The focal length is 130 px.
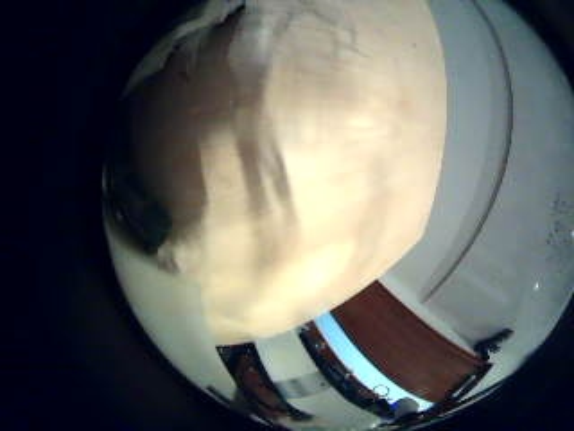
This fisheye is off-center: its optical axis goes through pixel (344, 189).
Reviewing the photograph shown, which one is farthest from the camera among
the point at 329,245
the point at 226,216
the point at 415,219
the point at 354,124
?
the point at 415,219

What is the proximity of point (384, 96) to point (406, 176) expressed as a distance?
8.2cm

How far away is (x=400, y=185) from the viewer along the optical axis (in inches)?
5.22

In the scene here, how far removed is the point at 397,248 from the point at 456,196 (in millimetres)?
581

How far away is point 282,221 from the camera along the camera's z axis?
0.240 feet

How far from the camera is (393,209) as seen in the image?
0.14m

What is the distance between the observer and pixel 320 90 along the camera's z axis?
0.06 metres

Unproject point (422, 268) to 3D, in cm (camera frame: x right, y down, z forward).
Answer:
(60.0, 60.7, 85.6)

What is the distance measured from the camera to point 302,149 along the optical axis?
6.6 cm

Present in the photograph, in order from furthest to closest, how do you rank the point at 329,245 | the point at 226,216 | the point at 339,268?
the point at 339,268 → the point at 329,245 → the point at 226,216

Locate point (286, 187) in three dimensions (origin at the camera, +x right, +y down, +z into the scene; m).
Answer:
(-0.031, -0.001, 0.068)

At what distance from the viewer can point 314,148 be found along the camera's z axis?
0.228ft

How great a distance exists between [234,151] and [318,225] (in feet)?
0.22

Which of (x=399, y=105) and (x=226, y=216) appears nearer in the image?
(x=226, y=216)

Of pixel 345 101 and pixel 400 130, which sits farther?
pixel 400 130

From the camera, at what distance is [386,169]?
110 mm

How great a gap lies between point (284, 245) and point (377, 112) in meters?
0.11

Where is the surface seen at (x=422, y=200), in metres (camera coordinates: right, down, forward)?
(0.118, 0.016, 0.187)

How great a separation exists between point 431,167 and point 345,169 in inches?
5.89

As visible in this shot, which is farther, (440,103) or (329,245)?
(440,103)

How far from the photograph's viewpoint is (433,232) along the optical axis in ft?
2.33

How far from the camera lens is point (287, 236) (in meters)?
0.08

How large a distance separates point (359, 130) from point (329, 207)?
0.05m
